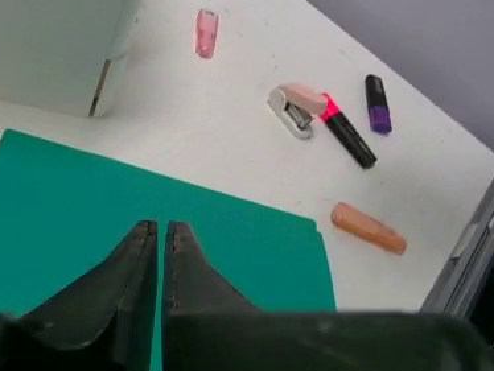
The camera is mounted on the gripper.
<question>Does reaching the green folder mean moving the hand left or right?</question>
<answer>left</answer>
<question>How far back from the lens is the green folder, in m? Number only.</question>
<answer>0.430</answer>
